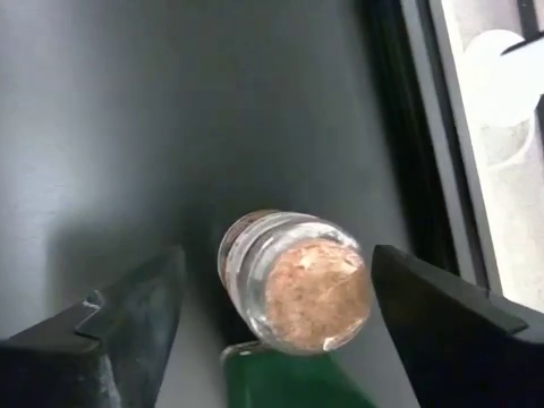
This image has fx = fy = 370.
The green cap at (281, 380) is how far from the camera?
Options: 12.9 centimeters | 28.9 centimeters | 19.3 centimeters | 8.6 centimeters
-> 12.9 centimeters
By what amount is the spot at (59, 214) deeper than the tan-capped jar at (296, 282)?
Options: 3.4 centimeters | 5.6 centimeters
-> 3.4 centimeters
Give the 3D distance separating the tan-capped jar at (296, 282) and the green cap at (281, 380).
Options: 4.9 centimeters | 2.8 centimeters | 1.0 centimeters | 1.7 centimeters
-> 4.9 centimeters
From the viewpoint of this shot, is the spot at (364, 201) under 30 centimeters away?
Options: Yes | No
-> Yes
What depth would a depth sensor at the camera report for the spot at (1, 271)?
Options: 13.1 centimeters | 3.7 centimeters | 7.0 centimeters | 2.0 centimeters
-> 13.1 centimeters
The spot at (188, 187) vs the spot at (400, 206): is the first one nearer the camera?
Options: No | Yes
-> Yes
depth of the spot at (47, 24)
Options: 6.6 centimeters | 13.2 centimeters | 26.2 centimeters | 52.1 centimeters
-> 13.2 centimeters
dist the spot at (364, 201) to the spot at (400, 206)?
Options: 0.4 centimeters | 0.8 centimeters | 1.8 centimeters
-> 1.8 centimeters
